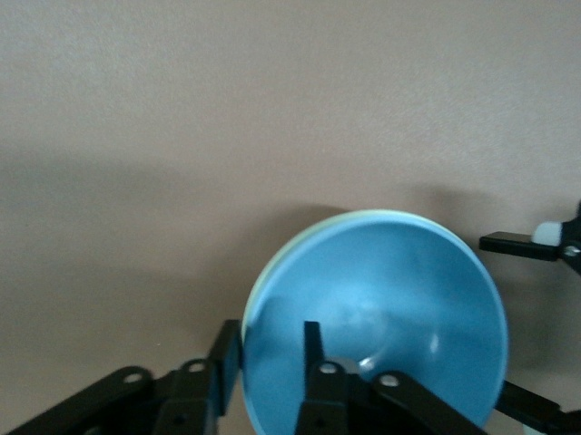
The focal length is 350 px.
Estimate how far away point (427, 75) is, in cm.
20.7
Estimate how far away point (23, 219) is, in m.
0.213
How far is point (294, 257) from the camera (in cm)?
15.8
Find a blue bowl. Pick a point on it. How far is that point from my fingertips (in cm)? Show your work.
Where the fingertips would meet: pixel (271, 354), depth ≈ 16.4 cm
Blue bowl: pixel (402, 298), depth ≈ 20.0 cm
Forward = object depth - fingertip depth = 20.0 - 16.4 = 3.6 cm
Right of the fingertips ≈ 7.3 cm
Down from the fingertips ≈ -1.8 cm
Straight-line distance = sqrt(forward^2 + right^2 + down^2) = sqrt(3.6^2 + 7.3^2 + (-1.8)^2) = 8.3 cm
